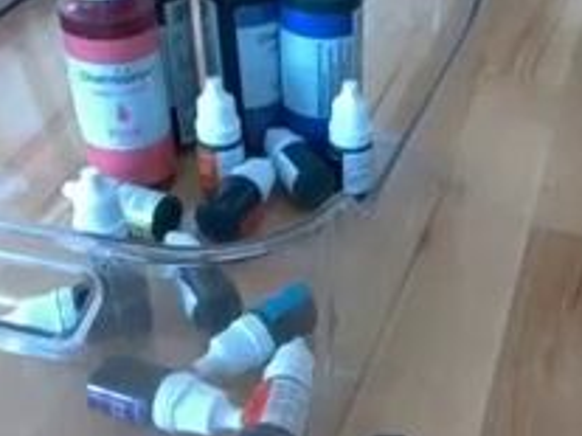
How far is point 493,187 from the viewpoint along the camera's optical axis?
40.7 centimetres

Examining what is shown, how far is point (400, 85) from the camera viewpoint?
487 mm

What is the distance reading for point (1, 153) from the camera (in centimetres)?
44.0

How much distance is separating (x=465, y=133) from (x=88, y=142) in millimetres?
174

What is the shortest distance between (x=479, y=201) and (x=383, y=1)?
22.1 centimetres

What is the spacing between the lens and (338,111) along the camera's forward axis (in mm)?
383

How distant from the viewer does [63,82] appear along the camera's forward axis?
0.495m

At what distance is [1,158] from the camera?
43.5 centimetres

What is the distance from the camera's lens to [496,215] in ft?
1.271

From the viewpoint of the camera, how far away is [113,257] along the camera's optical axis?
214 millimetres

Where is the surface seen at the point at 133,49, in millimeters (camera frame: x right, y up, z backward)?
(-57, 62, -368)

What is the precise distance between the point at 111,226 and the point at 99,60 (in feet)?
0.224

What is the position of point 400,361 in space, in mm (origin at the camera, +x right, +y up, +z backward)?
(39, -50, -316)

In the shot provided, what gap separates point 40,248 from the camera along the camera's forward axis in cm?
22.1

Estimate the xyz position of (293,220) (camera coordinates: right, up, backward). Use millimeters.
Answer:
(2, -2, -387)

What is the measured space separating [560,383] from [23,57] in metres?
0.344

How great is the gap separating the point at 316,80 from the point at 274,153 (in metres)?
0.036
